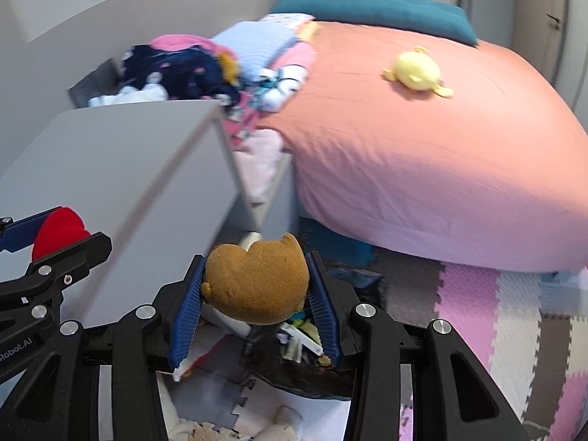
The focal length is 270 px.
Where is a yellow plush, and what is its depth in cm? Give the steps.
Position in the image: (259, 285)
Edge pixels: (201, 292), (308, 274)
Apparent span = √((308 − 201)² + (292 − 274)²) = 109 px
Real span ≈ 4.1 cm
Distance from the camera = focal length × real span ÷ apparent span = 270 × 4.1 ÷ 109 = 10.2 cm
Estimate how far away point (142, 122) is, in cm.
35.6
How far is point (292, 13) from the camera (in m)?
1.440
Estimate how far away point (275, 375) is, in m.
0.564
